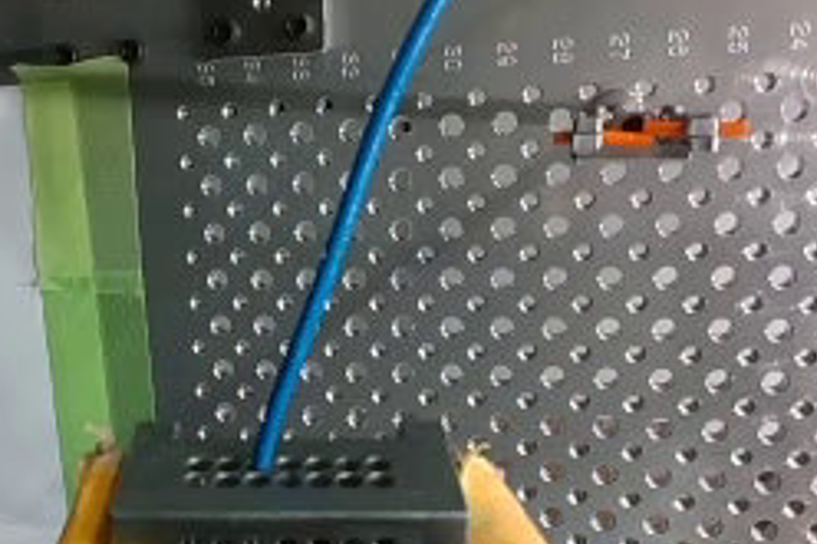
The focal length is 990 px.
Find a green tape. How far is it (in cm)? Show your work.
Pixel: (74, 93)
Endpoints: (72, 69), (108, 429)
Apparent size = √((108 − 72)² + (429 − 69)²) = 362 px
Actual size ≈ 16.1 cm
Depth = focal length × actual size / apparent size = 990 × 16.1 / 362 = 44.0 cm
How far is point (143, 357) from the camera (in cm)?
44.6
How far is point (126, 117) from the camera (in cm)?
42.1
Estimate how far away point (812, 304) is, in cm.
36.8
